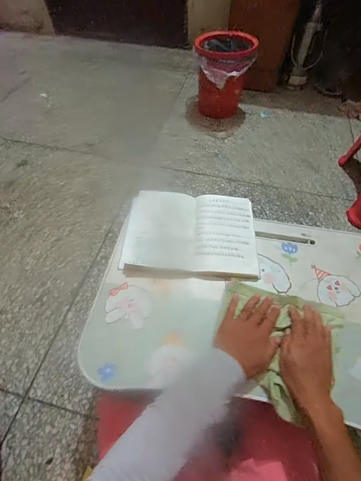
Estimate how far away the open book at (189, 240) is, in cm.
56.6
